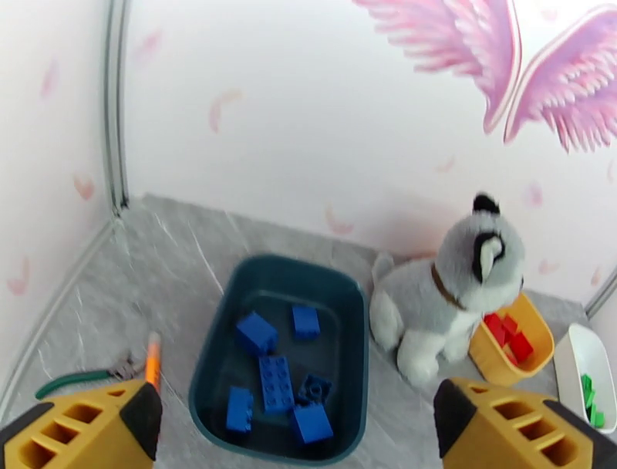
### Would moving the gripper 15 centimetres in its pointing direction leave it still before the teal tray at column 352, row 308?
yes

### how much further does the gripper need to advance to be level with the husky
(Unit: centimeters) Roughly is fine. Leave out the unit.
20

### Horizontal alignment with the teal tray requires moving which way, left or right?
right

### quick check: the husky left or right of the tool tip
right

